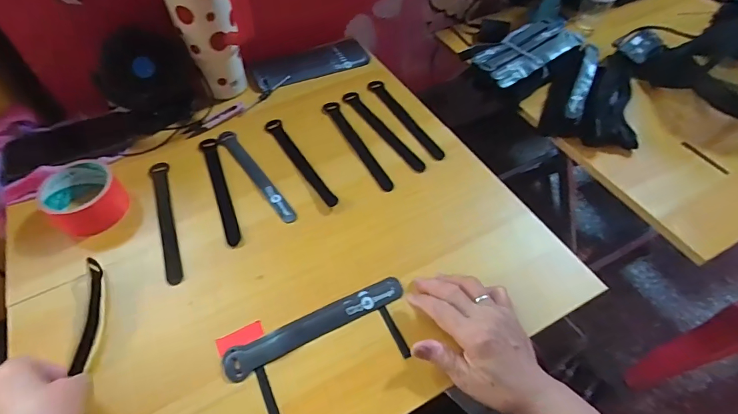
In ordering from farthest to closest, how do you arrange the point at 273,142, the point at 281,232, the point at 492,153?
the point at 492,153, the point at 273,142, the point at 281,232

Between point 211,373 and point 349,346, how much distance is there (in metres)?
0.139

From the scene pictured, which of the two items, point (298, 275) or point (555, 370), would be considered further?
point (555, 370)

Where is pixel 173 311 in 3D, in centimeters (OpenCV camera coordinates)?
(-21.4, 11.3, 43.8)

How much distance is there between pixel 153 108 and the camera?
0.611m

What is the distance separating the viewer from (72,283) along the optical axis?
0.452m

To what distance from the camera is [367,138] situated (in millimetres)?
604

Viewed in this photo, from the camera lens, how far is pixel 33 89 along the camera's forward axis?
0.595 meters

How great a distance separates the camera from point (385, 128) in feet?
2.023

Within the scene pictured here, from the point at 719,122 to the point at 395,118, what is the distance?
0.514 m

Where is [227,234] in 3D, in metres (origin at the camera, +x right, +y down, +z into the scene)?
(-0.175, 0.034, 0.494)

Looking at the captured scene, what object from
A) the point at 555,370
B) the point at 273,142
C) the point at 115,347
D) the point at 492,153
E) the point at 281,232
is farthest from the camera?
the point at 492,153

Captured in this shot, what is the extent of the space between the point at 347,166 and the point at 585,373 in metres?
0.741

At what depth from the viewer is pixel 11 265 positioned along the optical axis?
0.470 meters

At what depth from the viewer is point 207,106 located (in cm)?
61.9

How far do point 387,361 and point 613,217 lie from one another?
0.972 m

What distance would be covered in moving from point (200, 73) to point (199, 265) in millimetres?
306

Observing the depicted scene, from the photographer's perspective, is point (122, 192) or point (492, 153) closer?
point (122, 192)

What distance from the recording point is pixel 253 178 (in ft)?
1.803

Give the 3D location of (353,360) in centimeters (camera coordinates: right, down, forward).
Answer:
(-1.6, 15.4, 41.4)

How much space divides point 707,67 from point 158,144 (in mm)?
845

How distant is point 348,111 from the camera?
0.632 m

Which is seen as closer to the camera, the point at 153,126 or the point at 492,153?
the point at 153,126
